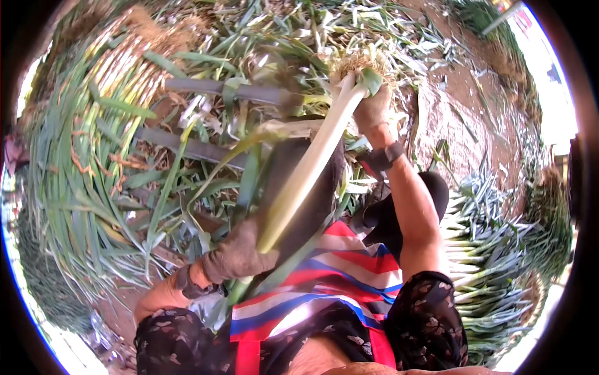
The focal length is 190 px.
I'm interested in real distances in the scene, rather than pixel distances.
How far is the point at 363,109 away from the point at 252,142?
9.54 inches

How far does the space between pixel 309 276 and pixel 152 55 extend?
2.395 ft

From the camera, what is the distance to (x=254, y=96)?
449mm

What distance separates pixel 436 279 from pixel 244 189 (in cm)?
41.7

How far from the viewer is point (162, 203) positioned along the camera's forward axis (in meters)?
0.426

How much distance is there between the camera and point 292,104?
44.2 centimetres

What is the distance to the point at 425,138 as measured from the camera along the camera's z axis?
78.4 centimetres

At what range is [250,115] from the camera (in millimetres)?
738

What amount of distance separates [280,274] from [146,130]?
1.896ft

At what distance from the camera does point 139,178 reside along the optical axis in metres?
0.440

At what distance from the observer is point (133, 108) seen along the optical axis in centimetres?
41.3

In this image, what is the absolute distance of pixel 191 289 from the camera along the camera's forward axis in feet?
0.766

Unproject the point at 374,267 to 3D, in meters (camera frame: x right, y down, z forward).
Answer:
(0.169, 0.172, 0.335)

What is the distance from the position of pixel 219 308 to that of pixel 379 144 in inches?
16.25

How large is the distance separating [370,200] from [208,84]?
74.1 centimetres

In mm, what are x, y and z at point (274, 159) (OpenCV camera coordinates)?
(-35, -50, 416)

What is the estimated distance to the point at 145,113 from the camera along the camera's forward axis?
1.442 feet

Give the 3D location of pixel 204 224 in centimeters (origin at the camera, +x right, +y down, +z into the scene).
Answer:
(-21.3, 10.1, 42.8)
